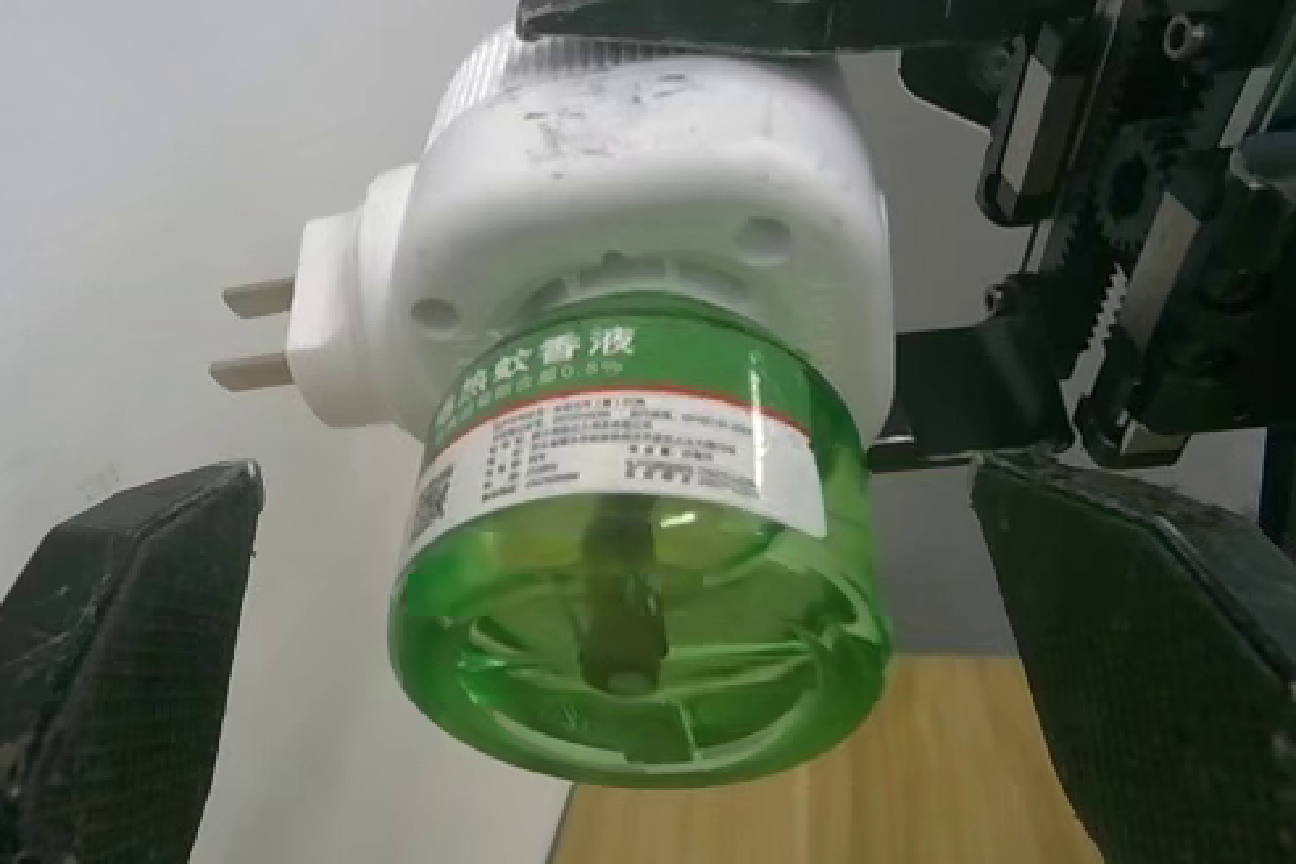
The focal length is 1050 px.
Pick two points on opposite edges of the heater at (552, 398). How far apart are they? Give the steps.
True size: about 7.3 cm
Opposite edges: (549, 772), (556, 37)
Size in the image = sqrt((556 - 549)^2 + (772 - 37)^2) = 735 px
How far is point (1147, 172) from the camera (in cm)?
12.0
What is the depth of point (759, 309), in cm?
9.8
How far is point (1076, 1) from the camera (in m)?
0.109
